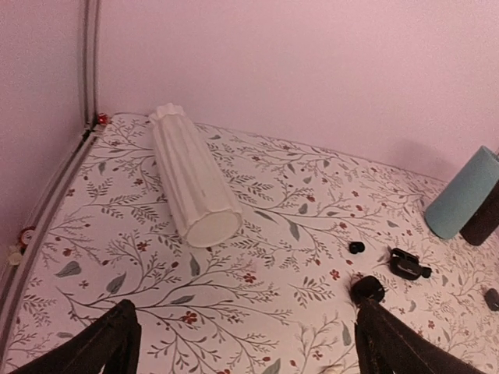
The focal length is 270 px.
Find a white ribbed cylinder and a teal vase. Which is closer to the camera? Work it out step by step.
White ribbed cylinder: at (205, 206), depth ≈ 27.9 cm
Teal vase: at (447, 214), depth ≈ 45.2 cm
Compare the depths: 27.9 < 45.2
Answer: white ribbed cylinder
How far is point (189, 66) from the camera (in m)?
0.46
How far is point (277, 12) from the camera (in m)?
0.40
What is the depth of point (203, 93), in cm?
49.7
